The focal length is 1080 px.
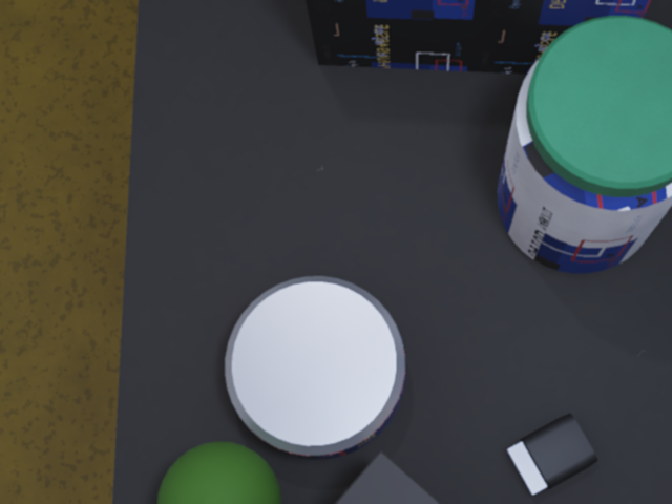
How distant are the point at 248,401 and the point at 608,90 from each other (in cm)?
21.4

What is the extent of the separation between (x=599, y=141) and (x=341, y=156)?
17.7 centimetres

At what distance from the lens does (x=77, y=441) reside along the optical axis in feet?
4.327

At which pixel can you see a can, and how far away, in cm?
(315,368), 50.5 cm

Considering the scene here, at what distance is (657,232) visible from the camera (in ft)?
1.793

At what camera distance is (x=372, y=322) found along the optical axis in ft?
1.670

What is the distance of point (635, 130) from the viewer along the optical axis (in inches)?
16.67

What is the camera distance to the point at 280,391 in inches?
19.82

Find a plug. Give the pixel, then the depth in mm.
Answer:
[552,454], 511 mm

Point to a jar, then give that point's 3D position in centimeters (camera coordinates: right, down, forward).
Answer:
(604, 142), at (10.5, -4.3, 42.3)

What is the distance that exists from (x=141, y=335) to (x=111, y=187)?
2.889 ft

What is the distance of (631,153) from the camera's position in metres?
0.421

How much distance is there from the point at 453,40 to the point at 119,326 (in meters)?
0.897

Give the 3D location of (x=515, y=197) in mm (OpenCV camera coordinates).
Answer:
(82, -25, 497)

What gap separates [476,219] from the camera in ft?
1.821

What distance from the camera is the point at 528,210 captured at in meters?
0.488

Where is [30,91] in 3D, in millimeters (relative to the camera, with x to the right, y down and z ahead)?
(-404, -212, 1445)
